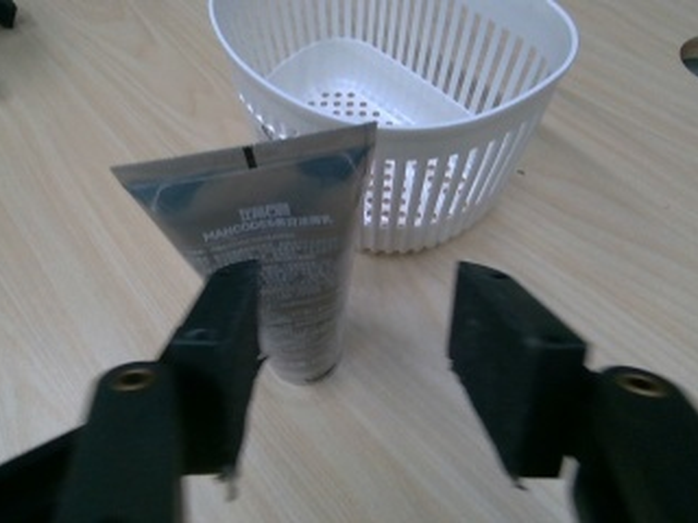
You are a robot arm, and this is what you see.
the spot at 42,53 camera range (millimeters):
346
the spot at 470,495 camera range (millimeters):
202
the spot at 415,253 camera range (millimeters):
258
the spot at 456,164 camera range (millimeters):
190
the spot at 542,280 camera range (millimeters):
251
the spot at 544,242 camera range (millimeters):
261
